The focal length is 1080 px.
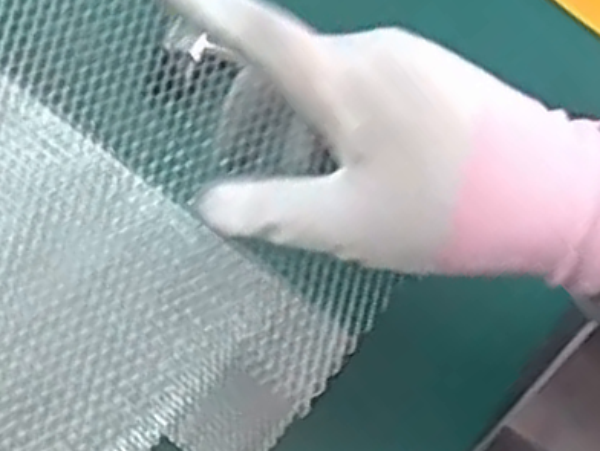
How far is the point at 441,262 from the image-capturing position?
380mm

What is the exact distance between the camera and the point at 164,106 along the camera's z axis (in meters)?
0.387

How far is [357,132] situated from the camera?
1.208 ft

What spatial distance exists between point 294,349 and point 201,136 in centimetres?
8.7

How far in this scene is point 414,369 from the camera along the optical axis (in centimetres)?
54.4

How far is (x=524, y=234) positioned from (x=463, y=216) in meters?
0.021

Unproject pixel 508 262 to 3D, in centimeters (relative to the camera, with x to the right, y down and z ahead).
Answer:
(7.0, 1.2, 37.9)

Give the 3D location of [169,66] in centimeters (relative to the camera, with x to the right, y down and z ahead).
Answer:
(-4.7, -5.8, 38.6)

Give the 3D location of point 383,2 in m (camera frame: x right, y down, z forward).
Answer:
(0.050, -0.133, 0.644)

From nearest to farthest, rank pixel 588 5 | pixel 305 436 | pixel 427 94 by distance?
pixel 427 94 < pixel 305 436 < pixel 588 5

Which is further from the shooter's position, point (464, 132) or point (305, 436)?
point (305, 436)

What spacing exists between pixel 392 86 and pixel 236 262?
89mm

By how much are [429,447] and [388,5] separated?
0.851 feet

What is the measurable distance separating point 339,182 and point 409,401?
19.9 centimetres

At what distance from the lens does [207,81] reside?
39.4 cm

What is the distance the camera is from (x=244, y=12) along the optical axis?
1.183 feet

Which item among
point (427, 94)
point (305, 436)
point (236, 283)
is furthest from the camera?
point (305, 436)

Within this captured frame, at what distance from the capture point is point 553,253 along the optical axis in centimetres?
37.8

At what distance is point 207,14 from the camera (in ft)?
1.179

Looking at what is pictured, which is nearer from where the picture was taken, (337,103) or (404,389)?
(337,103)

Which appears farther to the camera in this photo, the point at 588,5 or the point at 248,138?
the point at 588,5

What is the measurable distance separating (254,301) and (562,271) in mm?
108

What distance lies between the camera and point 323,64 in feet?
1.187
